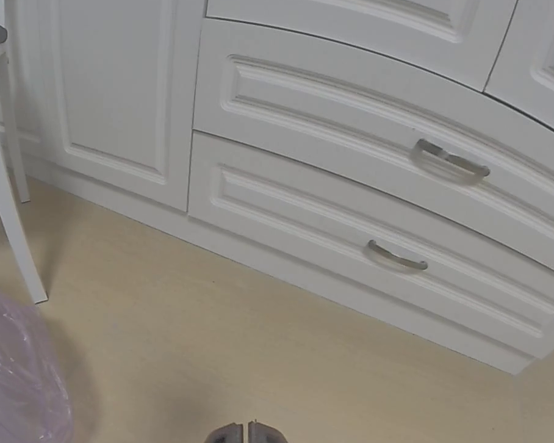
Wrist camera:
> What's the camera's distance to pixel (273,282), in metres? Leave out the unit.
0.646
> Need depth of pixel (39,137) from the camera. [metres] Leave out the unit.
0.666
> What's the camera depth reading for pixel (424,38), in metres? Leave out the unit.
0.368
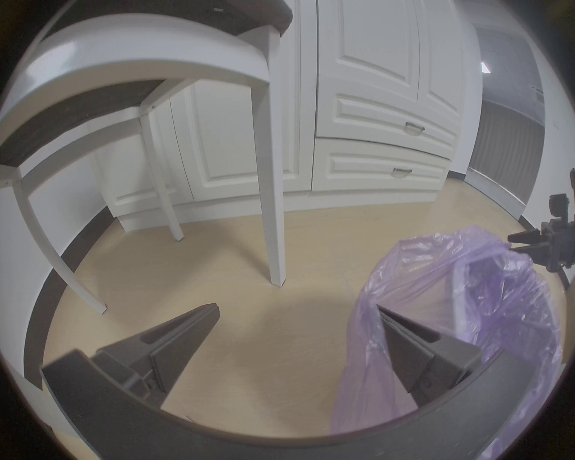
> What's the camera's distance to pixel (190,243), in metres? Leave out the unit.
0.447
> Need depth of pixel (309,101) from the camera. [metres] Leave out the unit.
0.352
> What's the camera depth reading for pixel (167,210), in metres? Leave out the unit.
0.387
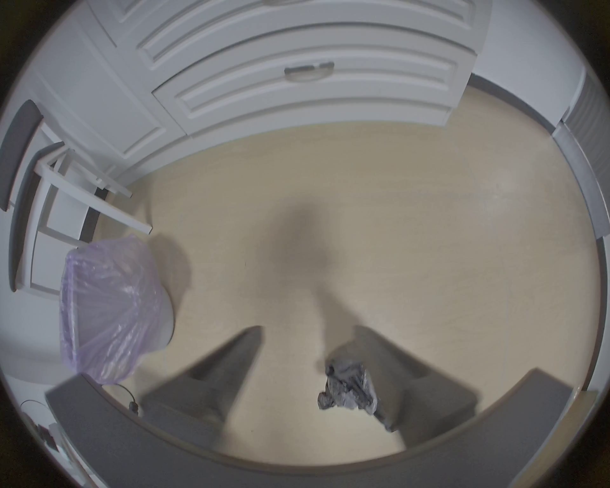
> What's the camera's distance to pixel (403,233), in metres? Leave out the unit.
0.284
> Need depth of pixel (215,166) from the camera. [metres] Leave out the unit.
0.431
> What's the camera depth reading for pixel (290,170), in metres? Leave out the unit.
0.371
